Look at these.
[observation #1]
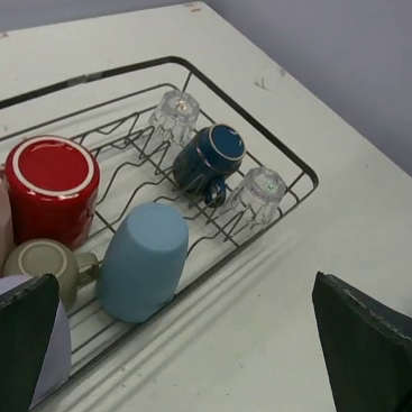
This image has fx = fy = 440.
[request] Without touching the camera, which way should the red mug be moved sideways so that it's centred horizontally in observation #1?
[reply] Right.
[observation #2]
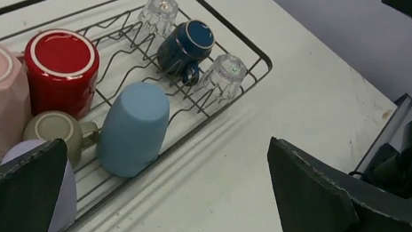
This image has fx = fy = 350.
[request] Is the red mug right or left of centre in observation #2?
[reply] Left.
